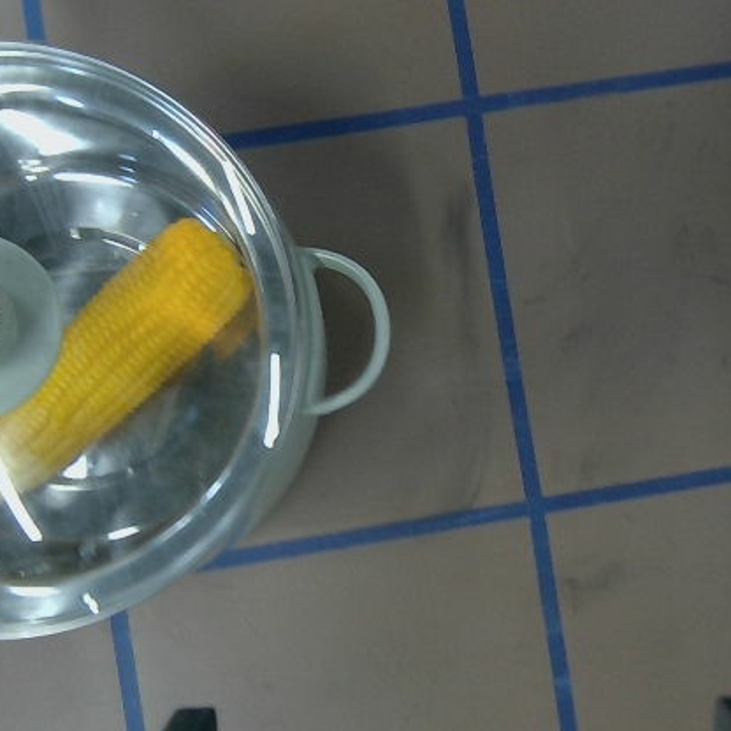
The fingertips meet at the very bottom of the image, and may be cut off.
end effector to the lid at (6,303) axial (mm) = 131
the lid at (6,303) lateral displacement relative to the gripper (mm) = left by 149
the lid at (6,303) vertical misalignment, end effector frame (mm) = up by 87
